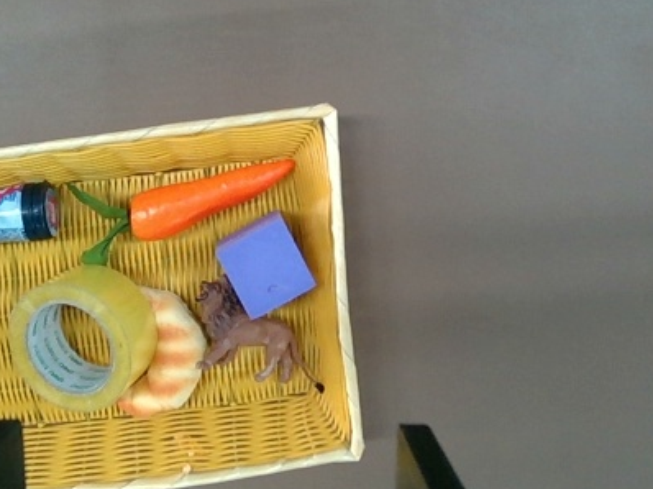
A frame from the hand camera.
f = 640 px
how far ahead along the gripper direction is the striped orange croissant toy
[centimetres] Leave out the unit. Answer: 36.4
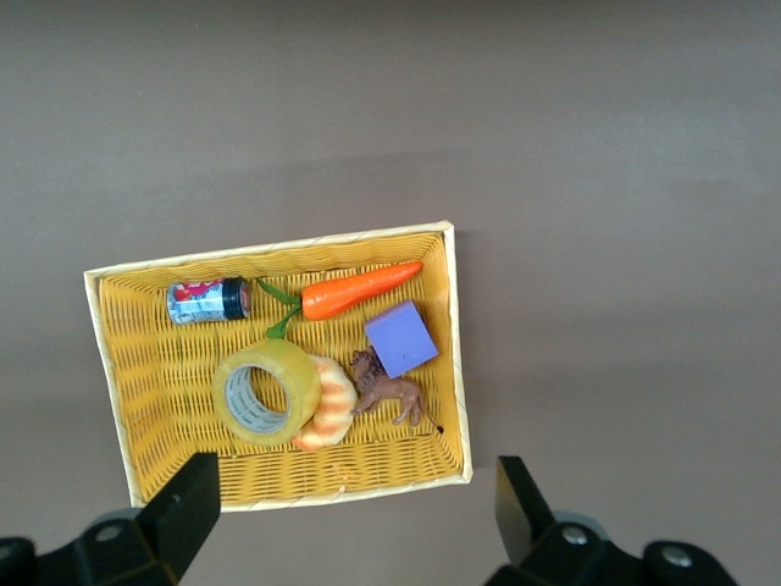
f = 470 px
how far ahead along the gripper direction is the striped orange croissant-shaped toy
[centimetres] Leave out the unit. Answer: 37.0
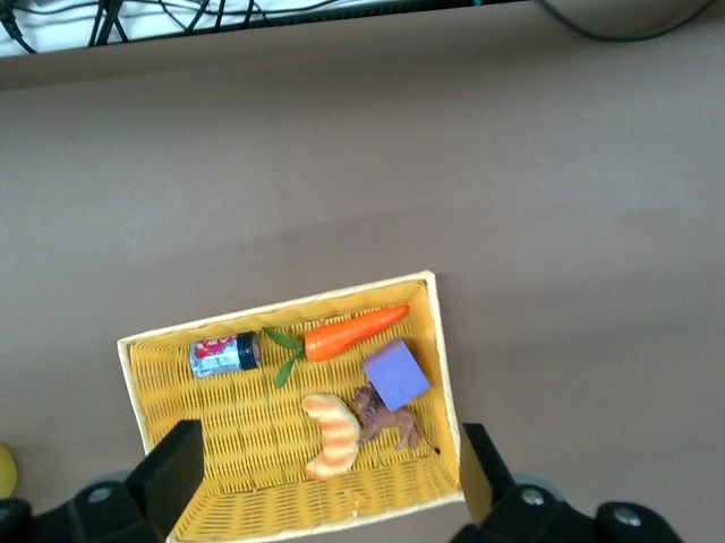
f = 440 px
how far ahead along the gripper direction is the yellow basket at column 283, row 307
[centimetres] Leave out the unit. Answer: 36.3
